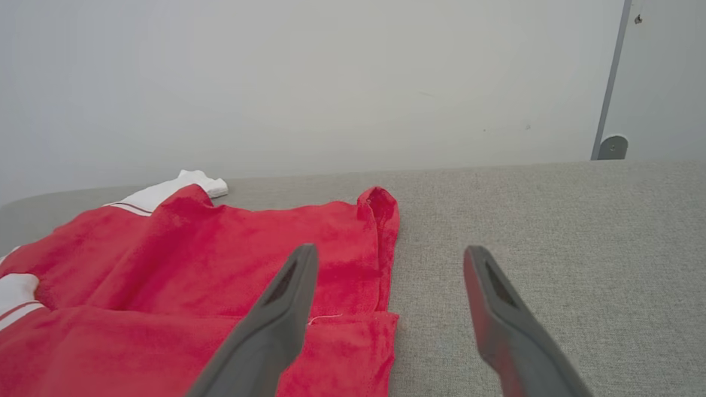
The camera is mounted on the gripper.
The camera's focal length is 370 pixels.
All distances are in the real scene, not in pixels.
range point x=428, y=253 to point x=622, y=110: 44.7 cm
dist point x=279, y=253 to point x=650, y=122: 58.2 cm
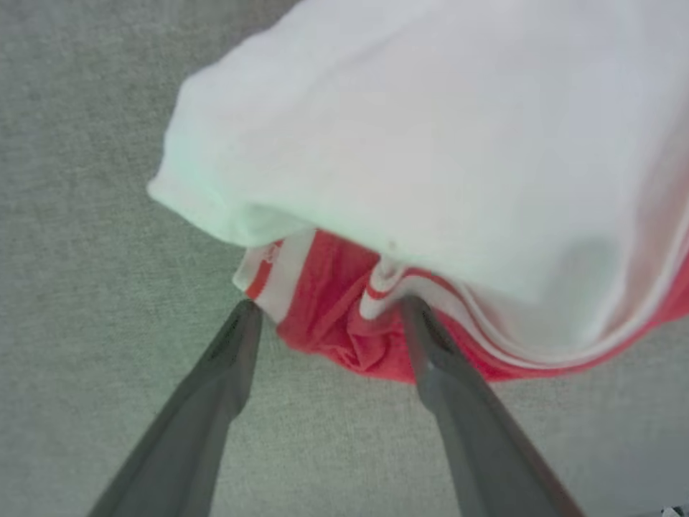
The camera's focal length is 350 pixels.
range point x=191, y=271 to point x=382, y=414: 8.3 cm
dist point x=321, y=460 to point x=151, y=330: 8.0 cm
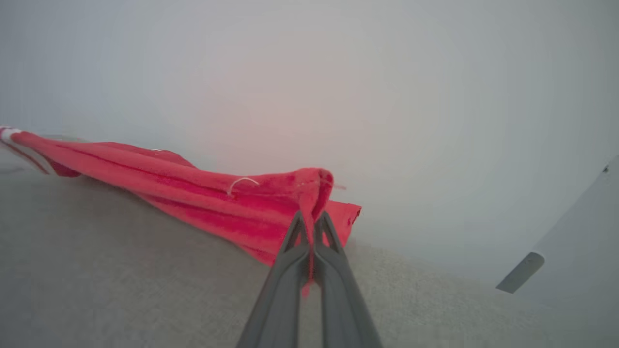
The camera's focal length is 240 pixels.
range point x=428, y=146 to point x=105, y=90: 60.0 cm
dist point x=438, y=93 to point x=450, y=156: 9.4 cm
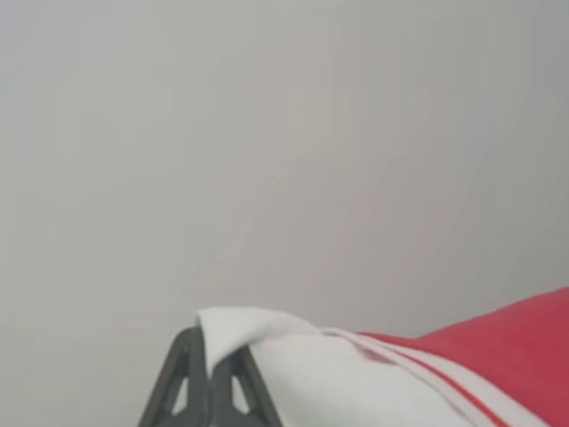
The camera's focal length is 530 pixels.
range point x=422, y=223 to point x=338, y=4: 21.6 cm
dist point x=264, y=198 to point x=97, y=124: 14.6 cm
